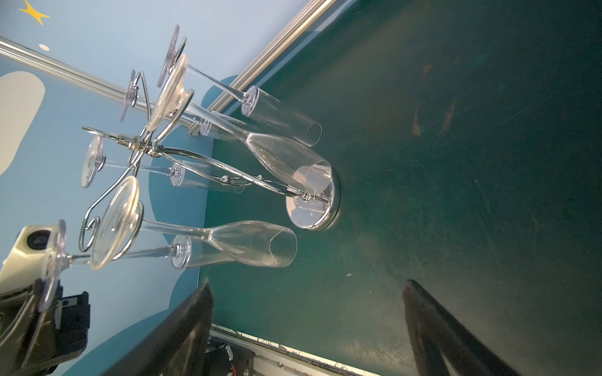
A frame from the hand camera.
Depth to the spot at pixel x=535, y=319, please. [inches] 8.9 in or so.
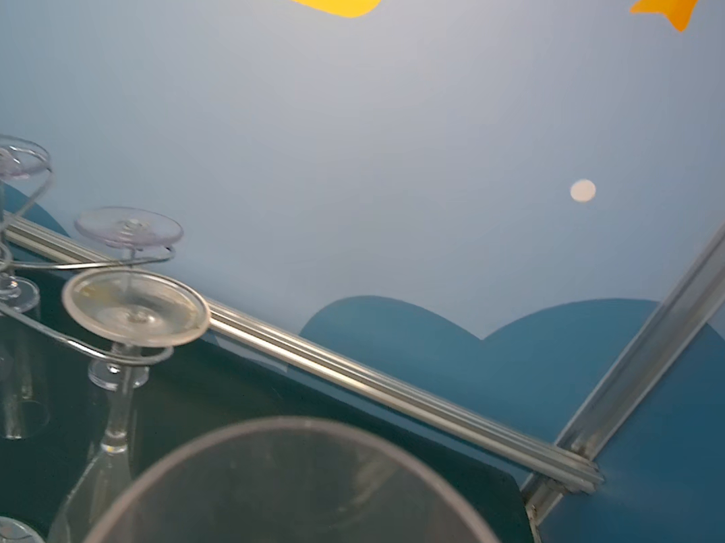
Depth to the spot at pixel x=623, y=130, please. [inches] 22.7 in or so.
